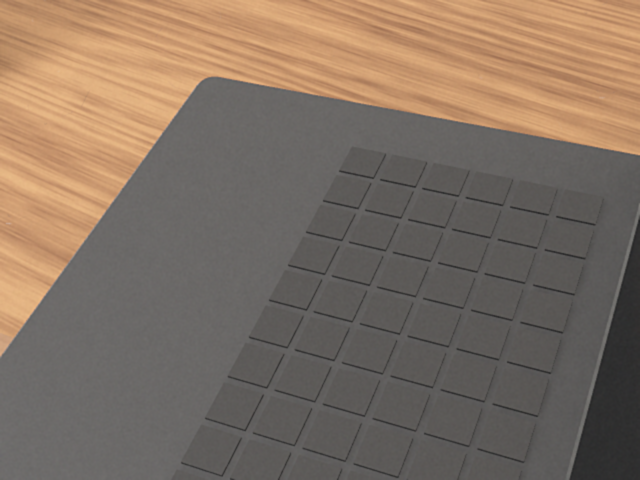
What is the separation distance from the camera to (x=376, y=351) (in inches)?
14.87

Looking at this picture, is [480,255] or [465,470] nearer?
[465,470]

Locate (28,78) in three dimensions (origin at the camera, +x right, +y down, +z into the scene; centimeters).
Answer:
(-15.3, -8.5, 53.6)

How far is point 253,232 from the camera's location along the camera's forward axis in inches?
16.78

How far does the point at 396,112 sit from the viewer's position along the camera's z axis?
0.47 metres

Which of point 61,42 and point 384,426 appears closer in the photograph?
point 384,426

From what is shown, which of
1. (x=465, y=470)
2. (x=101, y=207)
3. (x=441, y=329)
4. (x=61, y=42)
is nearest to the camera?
(x=465, y=470)

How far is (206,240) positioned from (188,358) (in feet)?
0.20

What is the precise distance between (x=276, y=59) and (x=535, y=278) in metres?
0.20

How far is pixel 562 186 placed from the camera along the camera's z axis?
0.43 metres

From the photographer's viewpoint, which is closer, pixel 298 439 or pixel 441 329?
pixel 298 439

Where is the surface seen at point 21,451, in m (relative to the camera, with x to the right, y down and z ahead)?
(-0.107, 0.075, 0.364)

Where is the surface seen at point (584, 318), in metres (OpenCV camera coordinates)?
(0.099, 0.029, 0.380)

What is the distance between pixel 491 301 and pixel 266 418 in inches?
3.81

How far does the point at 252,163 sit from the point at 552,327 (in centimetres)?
15.5

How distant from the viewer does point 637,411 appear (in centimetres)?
26.9

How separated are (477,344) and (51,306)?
16.9cm

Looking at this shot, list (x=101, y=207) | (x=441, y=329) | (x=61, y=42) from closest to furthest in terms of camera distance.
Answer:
(x=441, y=329), (x=101, y=207), (x=61, y=42)

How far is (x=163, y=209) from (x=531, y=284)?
0.16 meters

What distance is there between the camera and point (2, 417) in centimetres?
37.5

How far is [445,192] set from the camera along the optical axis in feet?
1.41

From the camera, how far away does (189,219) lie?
435 millimetres

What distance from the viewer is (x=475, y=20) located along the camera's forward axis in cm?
53.3
